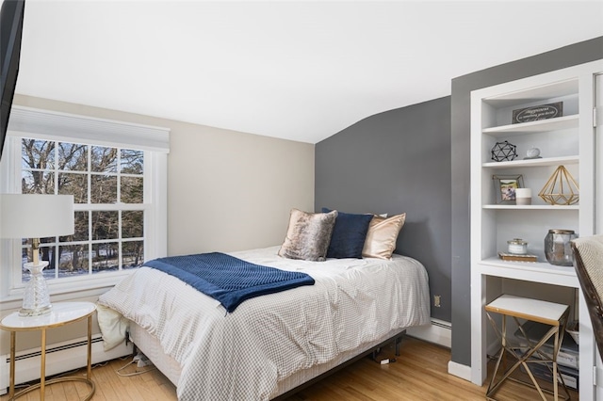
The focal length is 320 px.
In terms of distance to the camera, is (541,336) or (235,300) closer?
(235,300)

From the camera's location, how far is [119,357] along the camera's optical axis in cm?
252

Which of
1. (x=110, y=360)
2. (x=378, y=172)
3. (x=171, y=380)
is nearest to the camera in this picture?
(x=171, y=380)

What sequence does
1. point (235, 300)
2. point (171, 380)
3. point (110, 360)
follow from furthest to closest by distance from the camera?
point (110, 360) → point (171, 380) → point (235, 300)

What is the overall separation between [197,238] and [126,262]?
0.62 m

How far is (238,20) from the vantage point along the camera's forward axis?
177cm

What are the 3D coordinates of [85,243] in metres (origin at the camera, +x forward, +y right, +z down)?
(2.58, -1.73, 0.34)

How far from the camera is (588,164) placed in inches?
71.8

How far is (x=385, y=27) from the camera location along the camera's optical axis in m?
1.85

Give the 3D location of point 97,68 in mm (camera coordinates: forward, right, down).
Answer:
(2129, -1347, -874)

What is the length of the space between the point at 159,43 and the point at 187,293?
1515 mm

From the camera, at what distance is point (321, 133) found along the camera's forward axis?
375cm

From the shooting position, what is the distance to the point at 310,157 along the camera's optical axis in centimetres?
405

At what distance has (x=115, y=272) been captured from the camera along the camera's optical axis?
106 inches

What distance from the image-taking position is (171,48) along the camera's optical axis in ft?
6.63

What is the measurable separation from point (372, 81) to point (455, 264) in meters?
1.55

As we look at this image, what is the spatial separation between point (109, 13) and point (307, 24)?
105 centimetres

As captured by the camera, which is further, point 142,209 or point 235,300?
point 142,209

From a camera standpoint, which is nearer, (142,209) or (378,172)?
(142,209)

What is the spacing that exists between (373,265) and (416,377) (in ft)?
2.71

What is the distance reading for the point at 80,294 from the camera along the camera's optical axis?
2455mm

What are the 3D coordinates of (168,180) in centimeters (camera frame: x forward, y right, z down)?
(289, -120, -18)

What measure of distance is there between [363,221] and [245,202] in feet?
4.15
